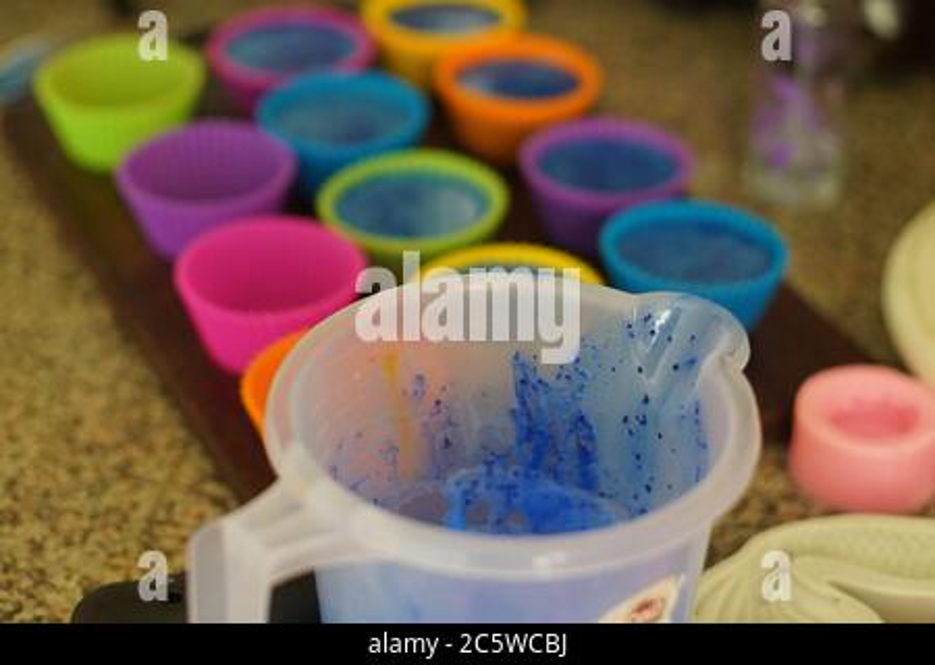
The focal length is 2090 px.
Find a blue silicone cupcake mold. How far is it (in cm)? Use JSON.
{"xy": [343, 121], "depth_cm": 85.6}
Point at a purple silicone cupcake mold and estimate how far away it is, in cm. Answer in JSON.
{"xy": [204, 181], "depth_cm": 82.3}
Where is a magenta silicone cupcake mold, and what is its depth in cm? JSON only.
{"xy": [262, 283], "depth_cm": 76.9}
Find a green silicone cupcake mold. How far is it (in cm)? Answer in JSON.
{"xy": [414, 204], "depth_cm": 80.4}
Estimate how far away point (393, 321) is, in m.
0.58
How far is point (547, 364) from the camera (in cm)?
59.0
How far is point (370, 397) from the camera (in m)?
0.58
